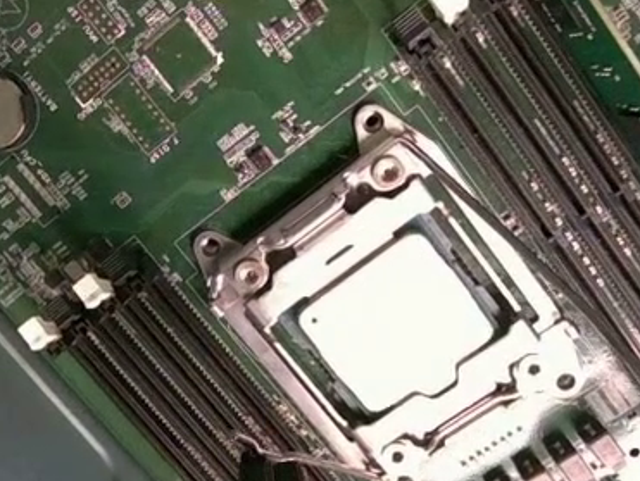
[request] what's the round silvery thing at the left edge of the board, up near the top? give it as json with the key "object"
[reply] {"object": "coin cell battery"}
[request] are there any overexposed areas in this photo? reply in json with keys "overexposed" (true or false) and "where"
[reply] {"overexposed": true, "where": "the shiny metal around the middle and lower right"}
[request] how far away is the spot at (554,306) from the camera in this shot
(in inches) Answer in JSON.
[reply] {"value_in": 8.1}
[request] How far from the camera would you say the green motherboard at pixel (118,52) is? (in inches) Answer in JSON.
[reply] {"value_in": 7.2}
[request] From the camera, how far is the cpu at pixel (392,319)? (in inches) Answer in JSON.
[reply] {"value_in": 7.7}
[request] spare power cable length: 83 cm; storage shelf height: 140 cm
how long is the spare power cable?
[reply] the spare power cable is 83 cm long.
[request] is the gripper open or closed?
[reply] can't tell, no clear view of it
